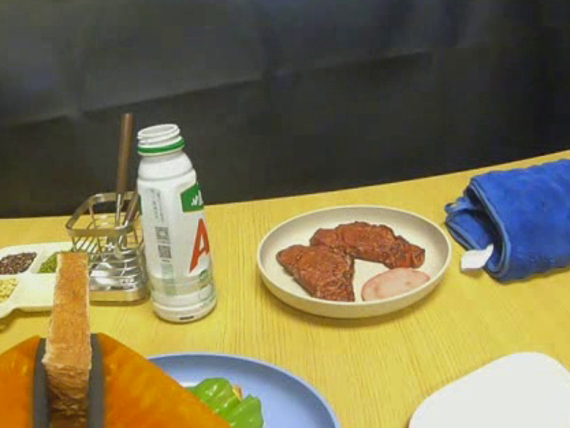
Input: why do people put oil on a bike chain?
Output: oil cuts down friction and helps keep the chain from wearing out or rusting.
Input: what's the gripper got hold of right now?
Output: it's holding a slice of bread upright between its orange fingers.
Input: Guess how far the round blue plate at pixel (293, 415) is from the lens. Use cm. Number only.
Output: 30.0
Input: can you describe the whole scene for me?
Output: it's a light wooden table set with food in front of a dark backdrop. there's an off-white dish with two browned pieces of meat and a pink round slice, a white bottle with a green rim, a wire basket and a folded blue cloth. closer to the camera are a blue plate with something green on it, a white object at the right, and orange gripper fingers pinching a slice of bread.
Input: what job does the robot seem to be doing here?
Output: it looks like it's putting together a sandwich or some other meal.
Input: From the camera, how far is the surface at (222, 73), in cm? Number only.
Output: 65.7
